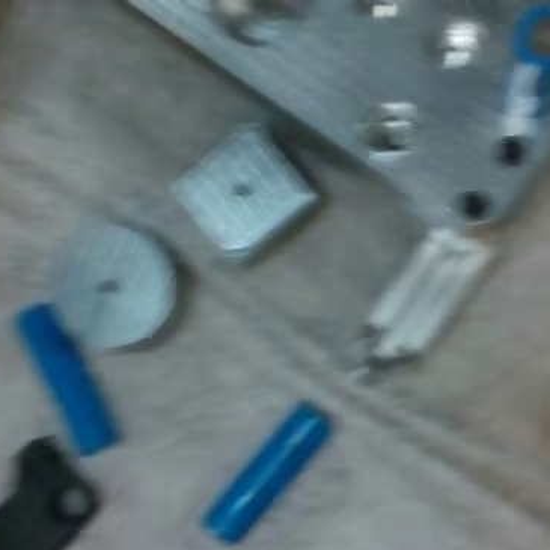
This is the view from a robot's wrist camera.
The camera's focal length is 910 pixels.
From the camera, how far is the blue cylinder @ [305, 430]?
36.0 centimeters

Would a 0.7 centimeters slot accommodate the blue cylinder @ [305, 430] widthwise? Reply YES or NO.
NO

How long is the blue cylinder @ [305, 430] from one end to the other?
6.4 centimeters

